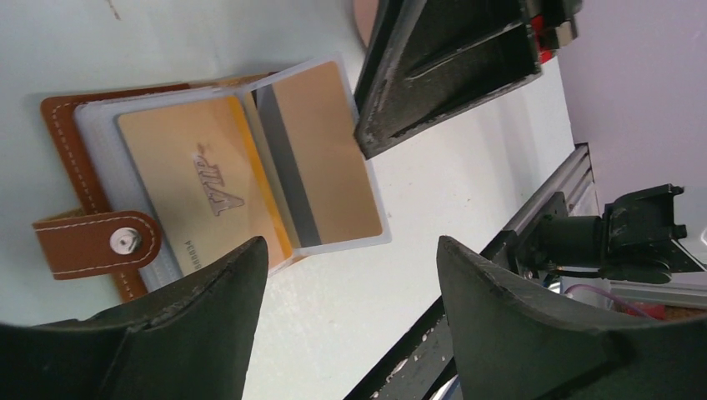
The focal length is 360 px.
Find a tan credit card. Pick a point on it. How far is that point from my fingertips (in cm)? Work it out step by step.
Where the fingertips would meet: at (351, 244), depth ≈ 14.9 cm
Tan credit card: at (190, 143), depth ≈ 15.5 cm
Ahead = object depth − fingertip depth = 15.5 − 14.9 = 0.6 cm
Right of the fingertips ≈ -7.0 cm
Down from the fingertips ≈ -4.3 cm
Straight-line distance = √(ahead² + right² + down²) = √(0.6² + (-7.0)² + (-4.3)²) = 8.2 cm
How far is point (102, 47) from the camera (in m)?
0.148
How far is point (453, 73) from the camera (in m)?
0.153
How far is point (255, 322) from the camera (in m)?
0.131
